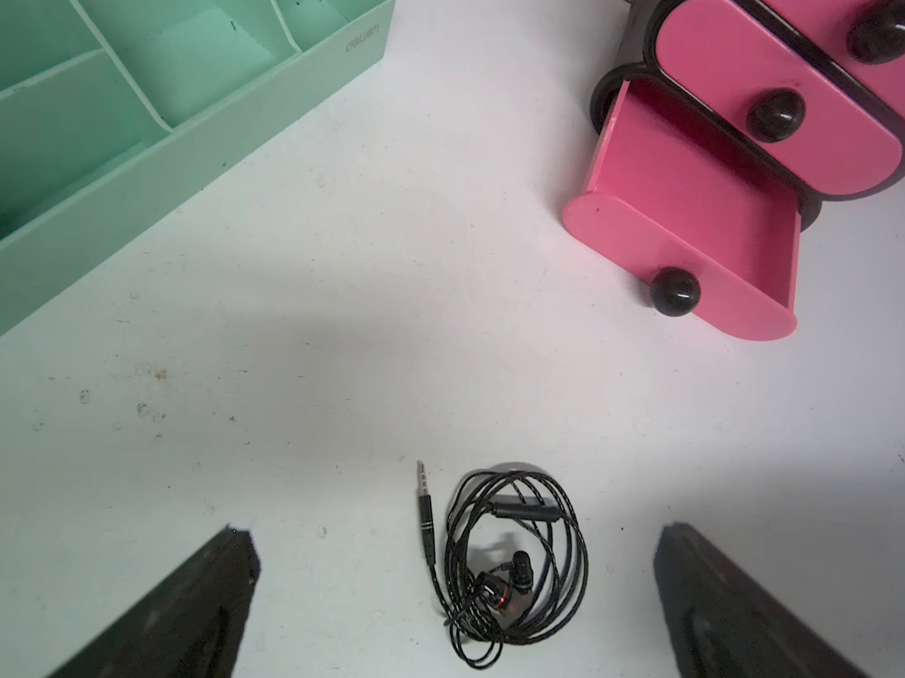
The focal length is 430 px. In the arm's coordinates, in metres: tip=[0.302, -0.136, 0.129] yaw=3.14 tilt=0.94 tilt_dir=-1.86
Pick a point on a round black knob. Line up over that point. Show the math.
Round black knob: pixel (891, 26)
Going straight down, the gripper lands at: (367, 525)
Error right in the image ≈ 0.213 m
Error up in the image ≈ 0.211 m
Image right, in the arm's axes = (cos(yaw), sin(yaw)) = (cos(3.14), sin(3.14)) = (-1.000, 0.002)
Image up, in the arm's axes = (-sin(yaw), cos(yaw)) = (-0.002, -1.000)
Move = error right · image right + error up · image up = 0.213 · (-1.000, 0.002) + 0.211 · (-0.002, -1.000) = (-0.213, -0.211) m
Goal = tip + move = (0.302, -0.136) + (-0.213, -0.211) = (0.089, -0.347) m
Distance to move = √((-0.213)² + (-0.211)²) = 0.300 m
Already lined up (within 0.02 m)? 0.300 ≥ 0.02, so no
